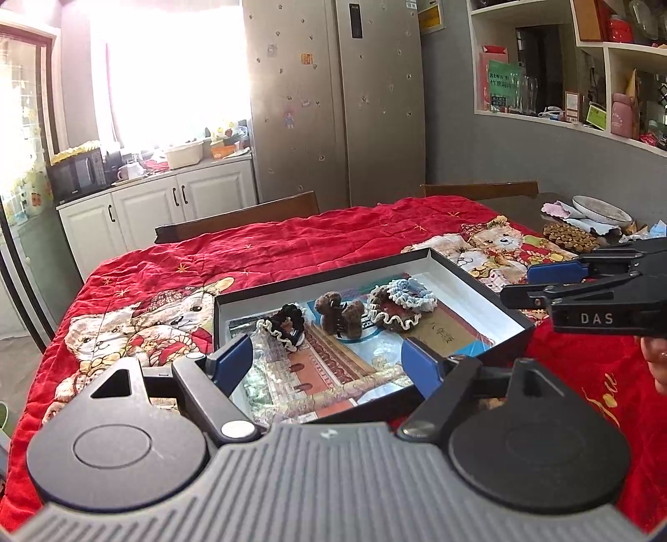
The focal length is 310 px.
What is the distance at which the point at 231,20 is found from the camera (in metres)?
1.597

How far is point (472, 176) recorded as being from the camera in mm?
1369

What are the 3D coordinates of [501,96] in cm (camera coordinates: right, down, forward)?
(73.7, -72.7, 104.8)

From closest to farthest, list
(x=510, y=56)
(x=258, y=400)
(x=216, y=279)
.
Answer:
(x=258, y=400) → (x=216, y=279) → (x=510, y=56)

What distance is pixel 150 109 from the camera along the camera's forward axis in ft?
5.727

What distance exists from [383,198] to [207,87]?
145.8 centimetres

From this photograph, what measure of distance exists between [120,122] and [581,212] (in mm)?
2621

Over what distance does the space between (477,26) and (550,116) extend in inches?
22.51

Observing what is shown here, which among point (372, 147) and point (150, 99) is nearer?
point (372, 147)

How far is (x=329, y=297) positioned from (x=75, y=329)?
0.400 metres

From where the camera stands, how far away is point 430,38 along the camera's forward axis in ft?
4.252

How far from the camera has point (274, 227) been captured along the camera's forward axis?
0.639 m

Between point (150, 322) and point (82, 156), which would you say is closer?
point (150, 322)

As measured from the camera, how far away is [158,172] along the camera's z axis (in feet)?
5.355

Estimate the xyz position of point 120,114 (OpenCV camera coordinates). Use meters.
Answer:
(-1.529, -1.097, 1.676)

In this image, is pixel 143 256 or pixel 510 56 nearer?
pixel 143 256

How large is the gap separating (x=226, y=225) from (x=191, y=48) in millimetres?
1765

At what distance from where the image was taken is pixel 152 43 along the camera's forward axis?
151.7cm

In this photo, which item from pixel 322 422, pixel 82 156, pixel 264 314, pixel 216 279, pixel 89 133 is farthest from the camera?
pixel 89 133

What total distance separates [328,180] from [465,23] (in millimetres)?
1091

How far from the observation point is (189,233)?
78.0 centimetres

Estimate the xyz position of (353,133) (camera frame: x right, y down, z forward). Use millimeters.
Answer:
(114, -648, 1437)

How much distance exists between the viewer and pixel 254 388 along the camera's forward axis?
0.926ft
